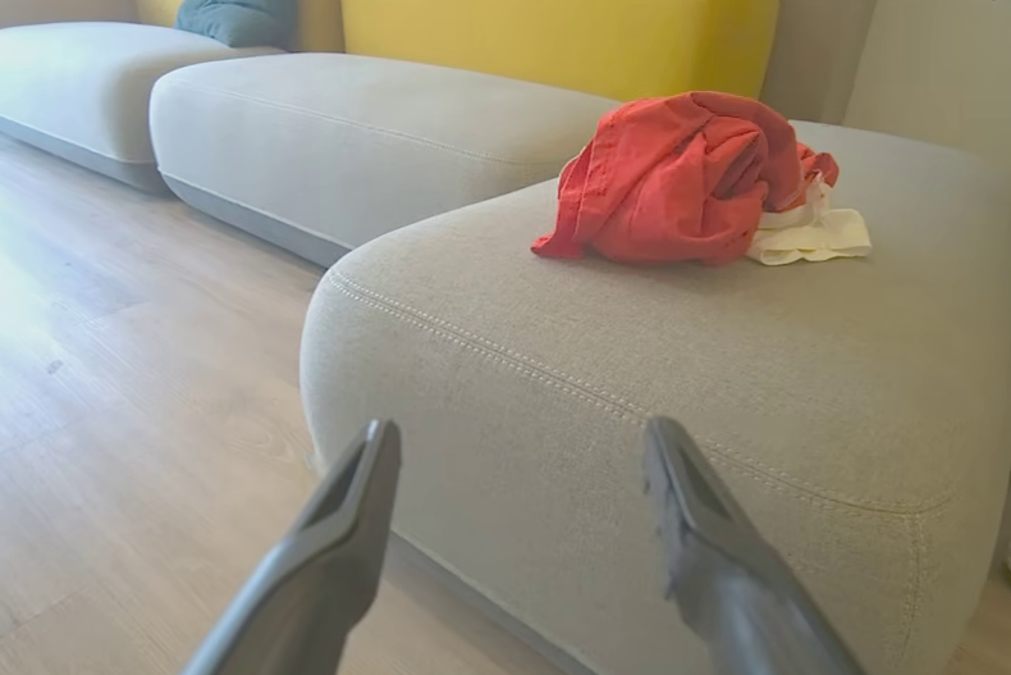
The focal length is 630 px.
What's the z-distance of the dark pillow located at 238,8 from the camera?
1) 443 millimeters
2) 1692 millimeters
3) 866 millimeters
2
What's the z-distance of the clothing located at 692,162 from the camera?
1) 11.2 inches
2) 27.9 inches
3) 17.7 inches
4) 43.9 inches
3
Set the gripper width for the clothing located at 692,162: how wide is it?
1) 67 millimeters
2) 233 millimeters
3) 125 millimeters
3
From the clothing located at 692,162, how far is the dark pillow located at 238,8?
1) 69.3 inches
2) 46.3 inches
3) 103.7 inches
1
